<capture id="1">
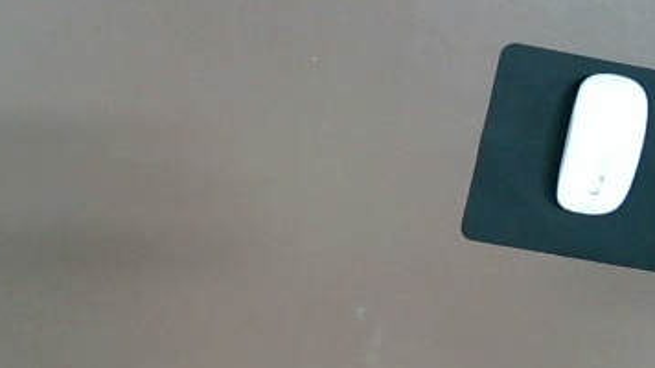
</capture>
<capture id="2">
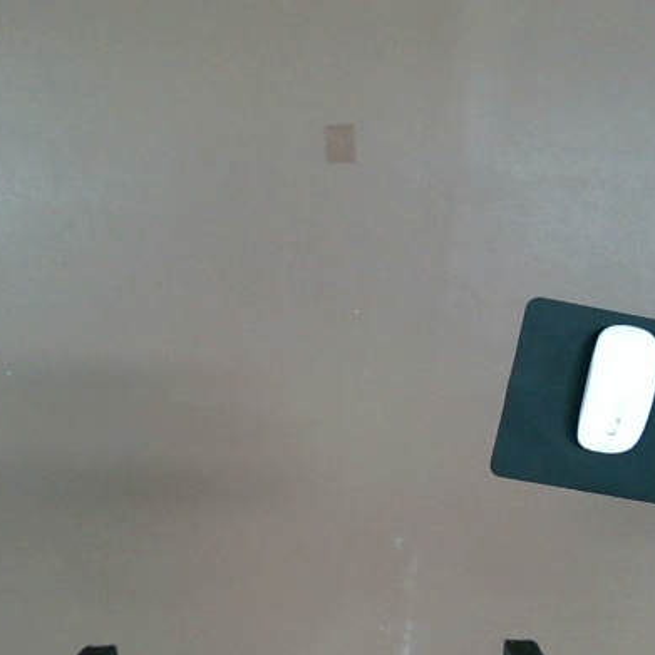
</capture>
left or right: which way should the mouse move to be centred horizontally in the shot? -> left
